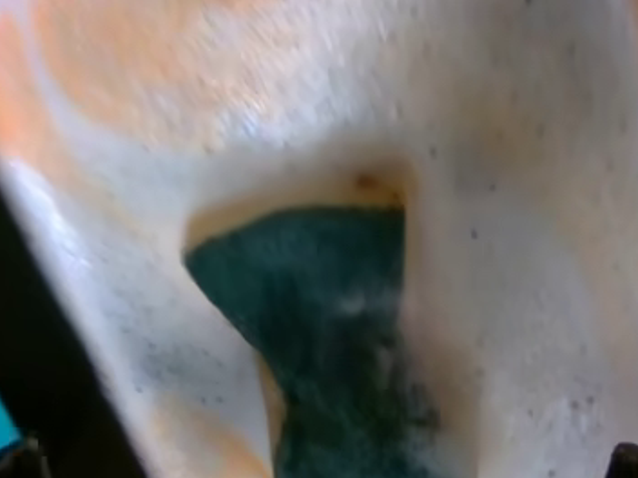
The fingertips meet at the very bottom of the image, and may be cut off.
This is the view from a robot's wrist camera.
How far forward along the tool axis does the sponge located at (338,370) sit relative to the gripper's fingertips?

Close to 0.051 m.

